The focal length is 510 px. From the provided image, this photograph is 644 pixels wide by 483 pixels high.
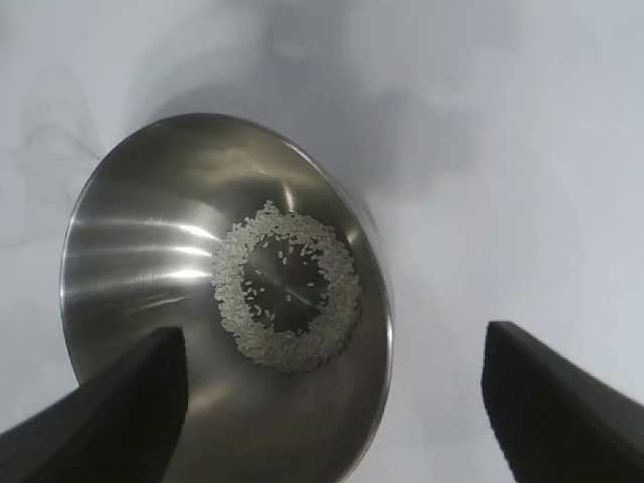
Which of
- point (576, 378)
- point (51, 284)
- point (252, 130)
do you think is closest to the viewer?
point (576, 378)

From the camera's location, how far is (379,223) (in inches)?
9.78

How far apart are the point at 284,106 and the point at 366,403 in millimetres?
150

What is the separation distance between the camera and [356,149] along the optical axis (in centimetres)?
25.2

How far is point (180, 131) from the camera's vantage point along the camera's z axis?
203 mm

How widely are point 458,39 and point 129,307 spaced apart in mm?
192

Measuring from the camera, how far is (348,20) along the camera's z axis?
254 millimetres

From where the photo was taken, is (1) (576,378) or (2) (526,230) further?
(2) (526,230)

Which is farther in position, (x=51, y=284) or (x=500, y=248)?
(x=51, y=284)

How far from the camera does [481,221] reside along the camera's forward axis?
23.3cm

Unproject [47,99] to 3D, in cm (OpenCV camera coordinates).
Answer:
(-17.0, -8.0, 32.0)

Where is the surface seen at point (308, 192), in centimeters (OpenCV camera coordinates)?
(-0.8, -1.8, 25.2)

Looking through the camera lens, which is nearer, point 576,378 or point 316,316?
point 576,378

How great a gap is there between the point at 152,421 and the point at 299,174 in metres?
0.156

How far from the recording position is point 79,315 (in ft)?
0.707

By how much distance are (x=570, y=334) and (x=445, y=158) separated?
0.305ft

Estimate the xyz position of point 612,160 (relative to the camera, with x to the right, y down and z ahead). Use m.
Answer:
(0.118, -0.029, 0.215)

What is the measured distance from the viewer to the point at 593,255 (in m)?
0.218

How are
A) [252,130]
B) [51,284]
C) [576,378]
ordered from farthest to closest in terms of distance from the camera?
1. [51,284]
2. [252,130]
3. [576,378]

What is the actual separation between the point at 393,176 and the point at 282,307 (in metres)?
0.086

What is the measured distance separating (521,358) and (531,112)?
155mm

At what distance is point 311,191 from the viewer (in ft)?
0.821

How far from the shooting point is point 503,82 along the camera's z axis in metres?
0.230
